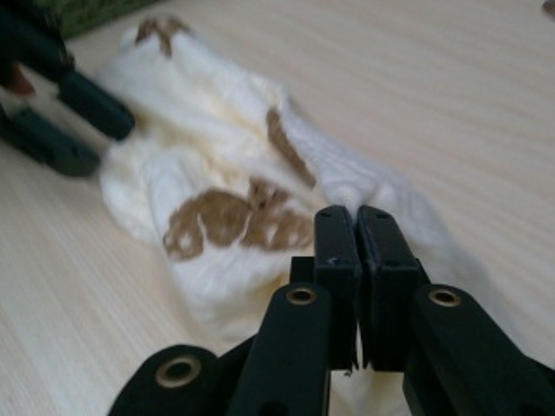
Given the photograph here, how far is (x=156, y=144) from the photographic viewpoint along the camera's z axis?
0.706ft

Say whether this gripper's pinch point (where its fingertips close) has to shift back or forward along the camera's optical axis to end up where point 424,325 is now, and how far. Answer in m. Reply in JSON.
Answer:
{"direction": "back", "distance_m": 0.050}

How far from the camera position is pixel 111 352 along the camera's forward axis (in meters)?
0.16

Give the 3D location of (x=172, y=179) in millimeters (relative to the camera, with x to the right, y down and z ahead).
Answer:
(-49, -14, 184)

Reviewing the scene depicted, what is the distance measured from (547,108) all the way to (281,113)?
6.32 inches

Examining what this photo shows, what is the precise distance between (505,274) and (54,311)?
198 millimetres

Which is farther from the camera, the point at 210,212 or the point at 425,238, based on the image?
the point at 210,212

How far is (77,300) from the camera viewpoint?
0.18m

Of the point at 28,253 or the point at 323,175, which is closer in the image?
the point at 323,175

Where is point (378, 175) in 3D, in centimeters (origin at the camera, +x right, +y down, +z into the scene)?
(4.4, -1.4, 15.9)

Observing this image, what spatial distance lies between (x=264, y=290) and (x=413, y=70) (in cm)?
19.1

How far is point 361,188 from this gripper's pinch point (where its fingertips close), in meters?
0.04

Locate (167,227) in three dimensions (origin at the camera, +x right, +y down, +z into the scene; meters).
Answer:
(-0.046, 0.008, 0.163)

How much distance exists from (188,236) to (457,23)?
0.26 meters

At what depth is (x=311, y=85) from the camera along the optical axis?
0.25 meters

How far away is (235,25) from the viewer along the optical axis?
309mm

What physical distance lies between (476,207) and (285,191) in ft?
0.31

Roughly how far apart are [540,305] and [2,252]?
9.85 inches

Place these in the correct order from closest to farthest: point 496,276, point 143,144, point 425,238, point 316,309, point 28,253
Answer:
point 316,309 < point 425,238 < point 496,276 < point 28,253 < point 143,144

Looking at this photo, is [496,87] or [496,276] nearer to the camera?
[496,276]

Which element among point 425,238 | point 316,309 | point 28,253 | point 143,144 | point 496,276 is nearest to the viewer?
point 316,309

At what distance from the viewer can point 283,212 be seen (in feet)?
0.50

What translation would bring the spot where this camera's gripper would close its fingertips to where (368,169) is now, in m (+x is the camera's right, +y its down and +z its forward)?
(0.020, -0.024, 0.051)

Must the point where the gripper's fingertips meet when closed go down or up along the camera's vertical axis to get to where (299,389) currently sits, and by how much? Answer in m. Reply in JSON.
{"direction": "down", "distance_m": 0.017}

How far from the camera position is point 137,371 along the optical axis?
0.06m

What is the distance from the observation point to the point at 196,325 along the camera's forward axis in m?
0.16

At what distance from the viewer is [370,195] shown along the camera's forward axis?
147 millimetres
